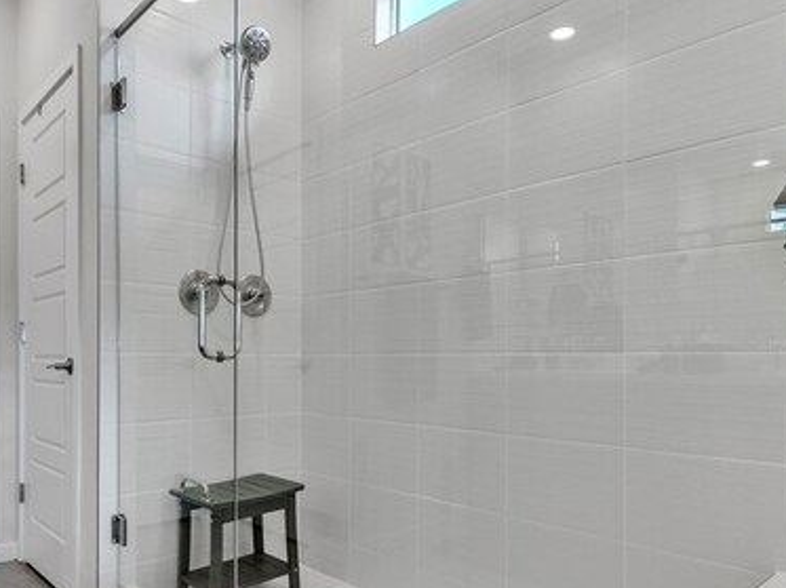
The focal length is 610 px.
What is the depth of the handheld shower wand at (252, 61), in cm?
222.9
